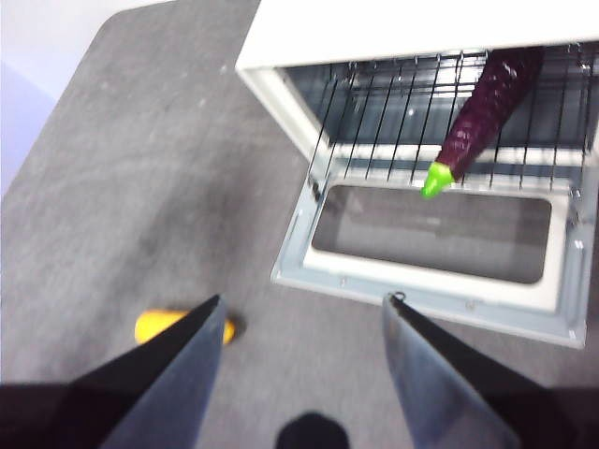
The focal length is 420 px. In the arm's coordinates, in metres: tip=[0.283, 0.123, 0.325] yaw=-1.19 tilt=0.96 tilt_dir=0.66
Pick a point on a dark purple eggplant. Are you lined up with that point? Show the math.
Dark purple eggplant: pixel (487, 108)
Spot straight below the gripper: (429, 414)
Gap right in the picture ≈ 0.093 m
Gap up in the picture ≈ 0.211 m
Picture right, in the arm's axes = (cos(yaw), sin(yaw)) = (cos(-1.19), sin(-1.19)) = (0.372, -0.928)
Picture up, in the arm's axes = (-sin(yaw), cos(yaw)) = (0.928, 0.372)
Move = gap right × picture right + gap up × picture up = 0.093 × (0.372, -0.928) + 0.211 × (0.928, 0.372) = (0.230, -0.008) m
Target = tip + move = (0.283, 0.123) + (0.230, -0.008) = (0.513, 0.115) m
Length of the move = √(0.230² + (-0.008)²) = 0.230 m
Lined up (within 0.02 m)? 0.230 ≥ 0.02, so no
